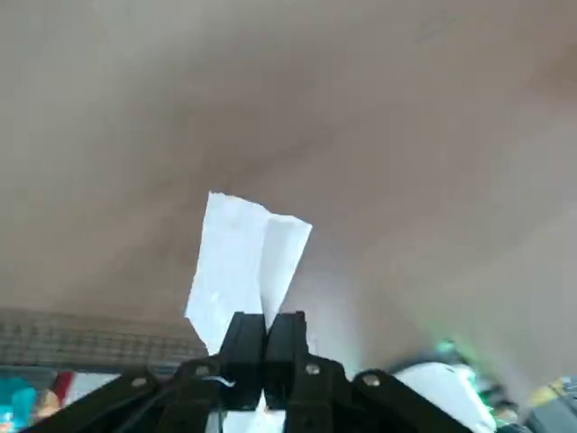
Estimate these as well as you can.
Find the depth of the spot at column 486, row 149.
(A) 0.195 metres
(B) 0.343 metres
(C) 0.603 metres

B

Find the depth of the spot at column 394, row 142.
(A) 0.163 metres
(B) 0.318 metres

B

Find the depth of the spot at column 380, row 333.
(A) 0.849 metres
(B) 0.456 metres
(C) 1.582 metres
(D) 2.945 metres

B

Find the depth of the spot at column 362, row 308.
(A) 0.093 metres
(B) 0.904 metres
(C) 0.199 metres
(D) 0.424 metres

D

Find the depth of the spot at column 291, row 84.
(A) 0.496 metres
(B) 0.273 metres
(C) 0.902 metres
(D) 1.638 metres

B

